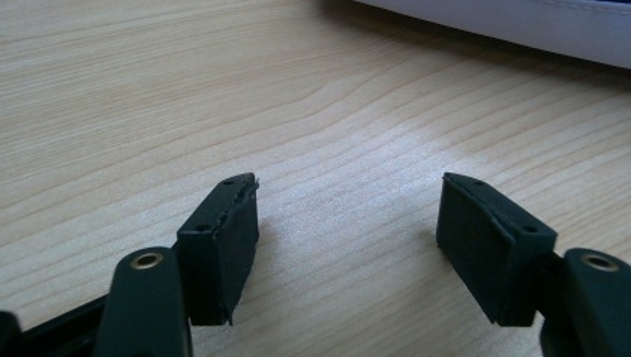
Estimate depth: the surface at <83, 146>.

126 mm

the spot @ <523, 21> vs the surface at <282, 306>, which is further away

The spot @ <523, 21>

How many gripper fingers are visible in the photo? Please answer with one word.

Two

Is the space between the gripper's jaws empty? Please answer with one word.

Yes

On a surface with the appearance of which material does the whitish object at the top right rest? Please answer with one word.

Wood

